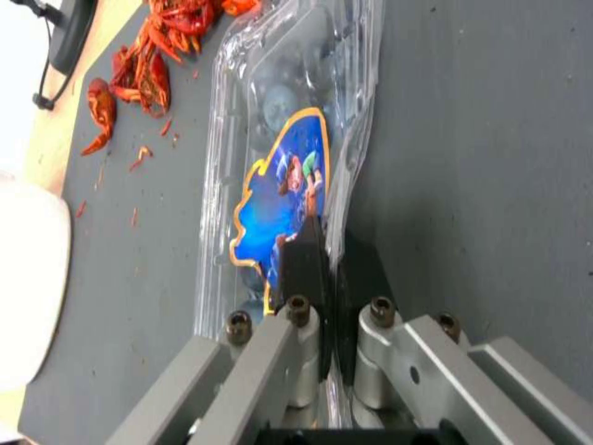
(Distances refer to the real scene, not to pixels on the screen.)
From point (141,230) to point (149,134) it is 7.4 cm.
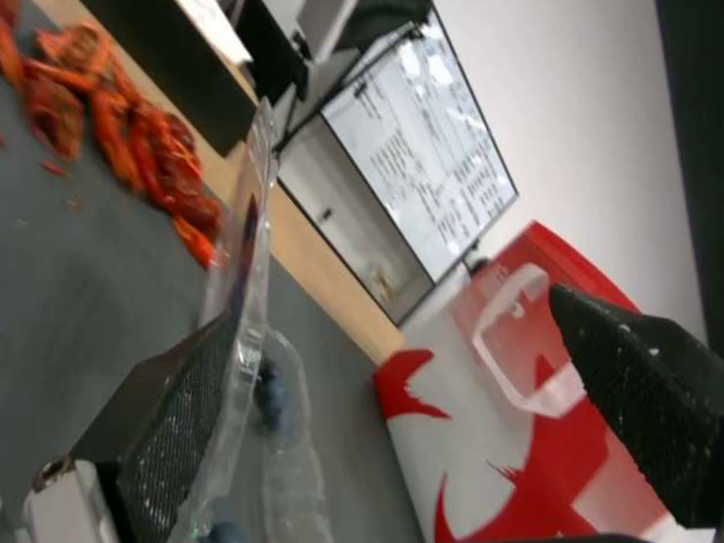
From point (154,439) to point (679,154) it is 423.8 cm.
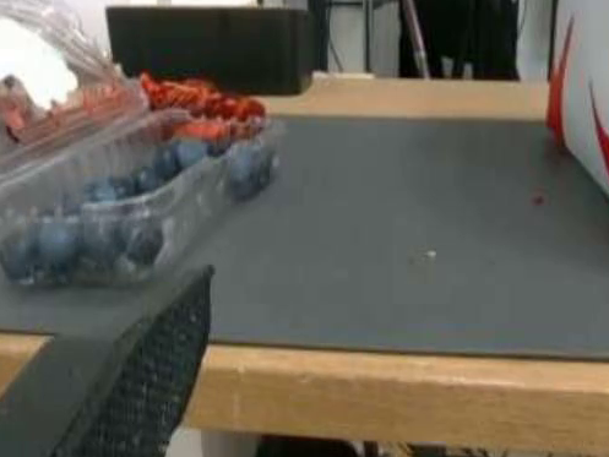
From point (572,56) to point (254,371) it is 29.0 cm.
